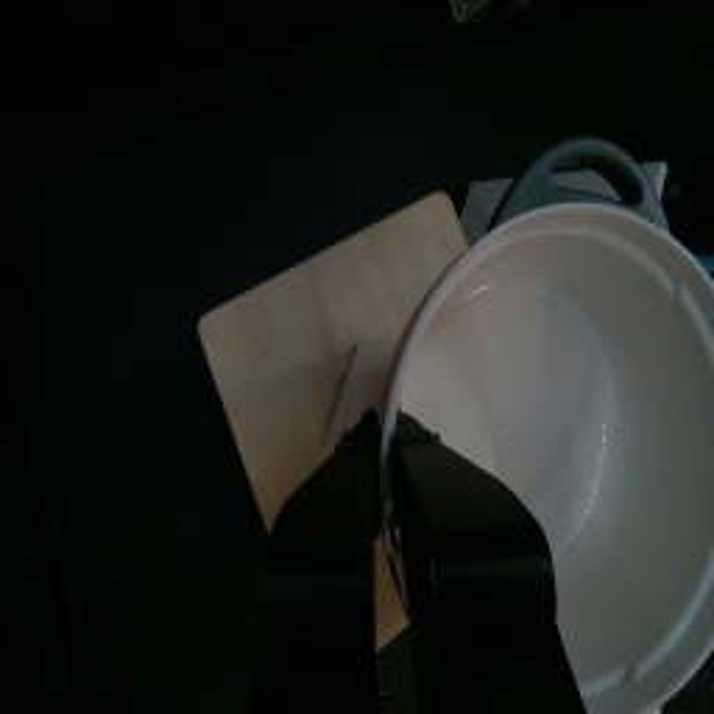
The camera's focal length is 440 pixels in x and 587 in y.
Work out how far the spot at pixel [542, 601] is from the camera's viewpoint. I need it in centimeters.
Depth: 7.1 cm.
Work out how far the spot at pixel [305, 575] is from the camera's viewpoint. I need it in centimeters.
Depth: 7.2 cm.
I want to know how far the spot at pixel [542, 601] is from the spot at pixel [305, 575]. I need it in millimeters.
Best guess: 39 mm.
